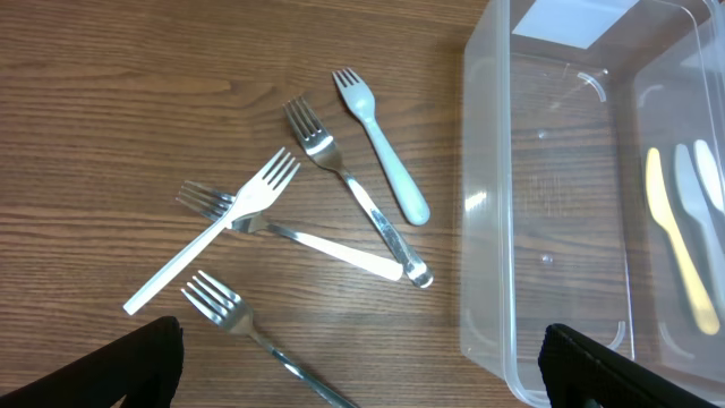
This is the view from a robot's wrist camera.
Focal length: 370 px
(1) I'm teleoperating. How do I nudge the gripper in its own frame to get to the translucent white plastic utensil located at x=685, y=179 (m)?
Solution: 0.285m to the right, 0.049m down, 0.229m forward
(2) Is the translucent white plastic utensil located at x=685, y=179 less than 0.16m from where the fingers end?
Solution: no
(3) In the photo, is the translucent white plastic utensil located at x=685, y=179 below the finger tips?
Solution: no
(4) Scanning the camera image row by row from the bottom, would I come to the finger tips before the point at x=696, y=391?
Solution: no
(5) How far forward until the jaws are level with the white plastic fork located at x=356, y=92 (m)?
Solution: 0.267m
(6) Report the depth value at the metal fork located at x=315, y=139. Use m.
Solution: 0.315m
